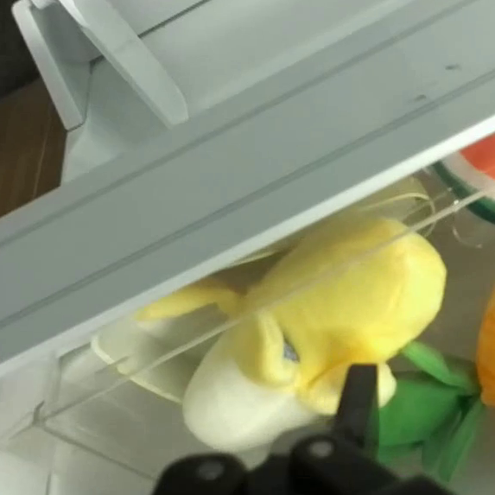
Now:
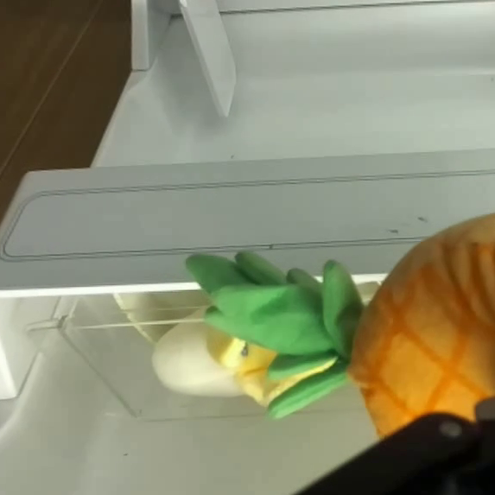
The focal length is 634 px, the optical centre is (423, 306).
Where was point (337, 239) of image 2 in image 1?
[349, 141]
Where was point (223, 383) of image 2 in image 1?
[286, 411]
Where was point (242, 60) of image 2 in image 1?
[184, 80]
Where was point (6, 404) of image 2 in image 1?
out of view
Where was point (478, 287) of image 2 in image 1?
moved
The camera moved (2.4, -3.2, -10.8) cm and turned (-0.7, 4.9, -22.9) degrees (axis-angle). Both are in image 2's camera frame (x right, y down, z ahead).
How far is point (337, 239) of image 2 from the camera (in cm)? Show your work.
Same point in image 1: (349, 141)
Lens distortion: small
With the camera's turn undone = (349, 141) rotated by (0.7, -4.9, 22.9) degrees = (367, 105)
Disparity in y = 105 - 239 = -134 px
Pixels from centre = 105 - 306 = -201 px
Depth = (focal length · move down - pixels from centre · move ahead) / disparity = (634 · (-3.2) - (-201) · (-10.8)) / (-134) = (-2028.8 - 2170.8) / (-134) = -4199.6 / (-134) = 31.3 cm
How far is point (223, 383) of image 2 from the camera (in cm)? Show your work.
Same point in image 1: (286, 411)
Lens distortion: small
With the camera's turn undone = (286, 411) rotated by (0.7, -4.9, 22.9) degrees = (200, 332)
Disparity in y = 332 - 383 = -51 px
Pixels from centre = 332 - 306 = 26 px
Depth = (focal length · move down - pixels from centre · move ahead) / disparity = (634 · (-3.2) - 26 · (-10.8)) / (-51) = (-2028.8 - (-280.8)) / (-51) = -1748 / (-51) = 34.3 cm
